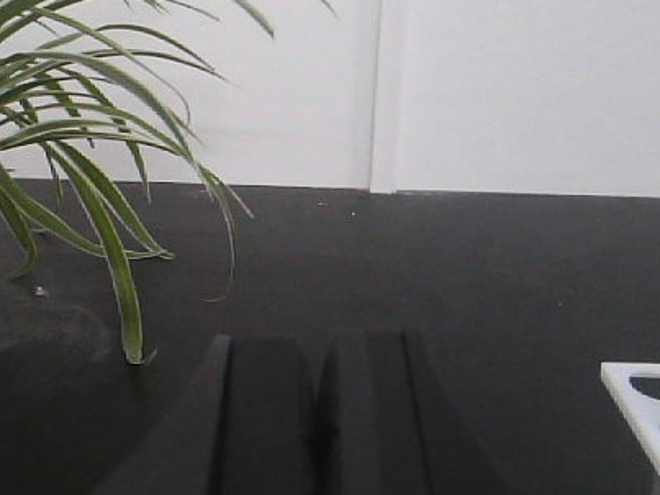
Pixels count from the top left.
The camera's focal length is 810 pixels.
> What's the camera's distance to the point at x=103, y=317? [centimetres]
Approximately 57.3 cm
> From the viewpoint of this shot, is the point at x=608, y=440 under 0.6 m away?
Yes
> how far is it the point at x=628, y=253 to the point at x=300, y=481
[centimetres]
Approximately 70.0 cm
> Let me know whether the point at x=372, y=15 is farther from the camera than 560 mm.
Yes
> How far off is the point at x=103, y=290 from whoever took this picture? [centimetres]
Approximately 61.0 cm
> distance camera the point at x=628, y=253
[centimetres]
Approximately 73.4 cm
